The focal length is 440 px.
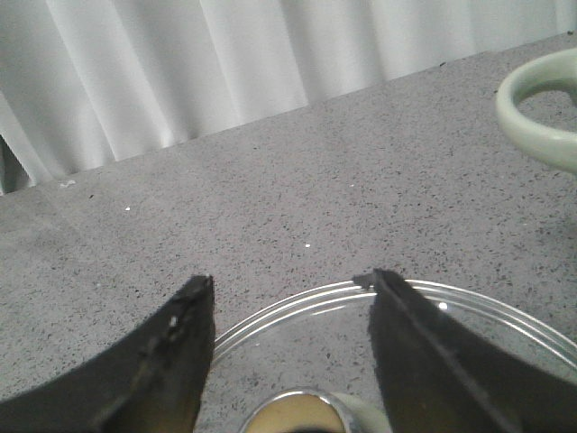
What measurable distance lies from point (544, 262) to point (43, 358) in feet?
1.135

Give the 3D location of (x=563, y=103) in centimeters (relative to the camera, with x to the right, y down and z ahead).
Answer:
(22.8, -7.9, 37.4)

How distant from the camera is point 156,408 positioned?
6.8 cm

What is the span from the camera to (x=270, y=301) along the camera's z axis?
0.985 ft

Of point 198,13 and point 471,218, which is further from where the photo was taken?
point 198,13

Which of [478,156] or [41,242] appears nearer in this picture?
[478,156]

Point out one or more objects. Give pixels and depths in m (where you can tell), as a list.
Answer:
- glass lid [487, 327]
- grey countertop [271, 199]: 0.408 m

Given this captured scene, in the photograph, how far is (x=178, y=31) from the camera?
0.533 metres

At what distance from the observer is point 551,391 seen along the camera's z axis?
60 millimetres

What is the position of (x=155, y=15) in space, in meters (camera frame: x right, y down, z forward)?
(-0.156, -0.213, 0.523)

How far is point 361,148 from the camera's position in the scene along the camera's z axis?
16.93 inches

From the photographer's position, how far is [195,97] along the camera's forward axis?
581mm

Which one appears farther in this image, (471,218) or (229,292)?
(229,292)

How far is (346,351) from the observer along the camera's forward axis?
24.7cm

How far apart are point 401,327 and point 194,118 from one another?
1.793 ft

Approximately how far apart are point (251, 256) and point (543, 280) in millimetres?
198

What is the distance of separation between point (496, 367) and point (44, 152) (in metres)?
0.688

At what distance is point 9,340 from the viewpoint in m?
0.370
